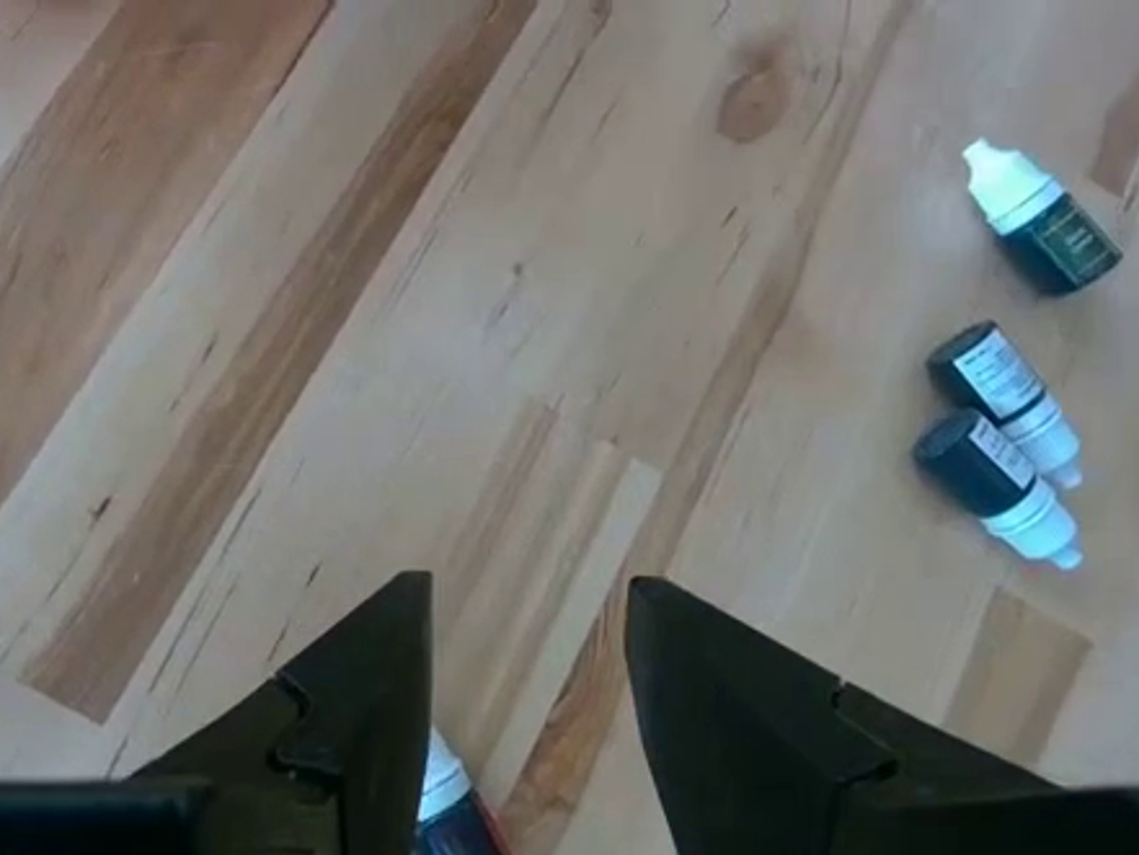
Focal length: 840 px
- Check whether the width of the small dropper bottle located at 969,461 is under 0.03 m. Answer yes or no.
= yes
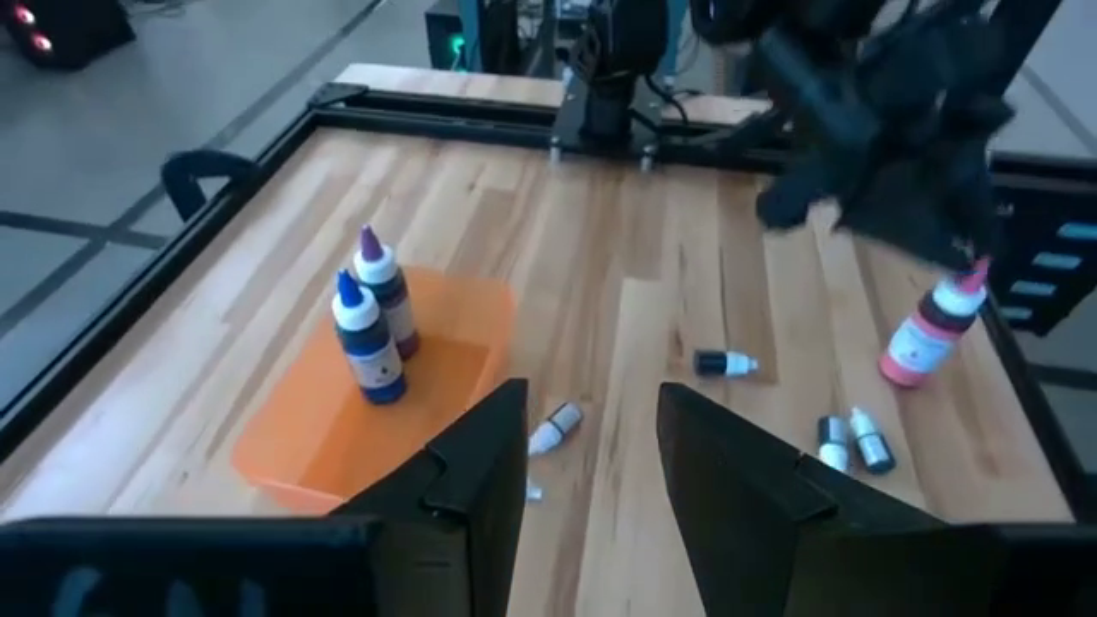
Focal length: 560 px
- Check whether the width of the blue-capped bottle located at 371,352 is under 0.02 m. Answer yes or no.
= no
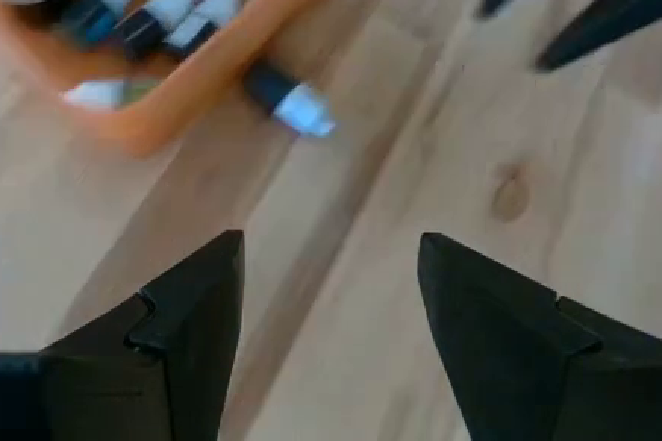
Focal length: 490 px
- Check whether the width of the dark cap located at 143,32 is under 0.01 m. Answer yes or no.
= no
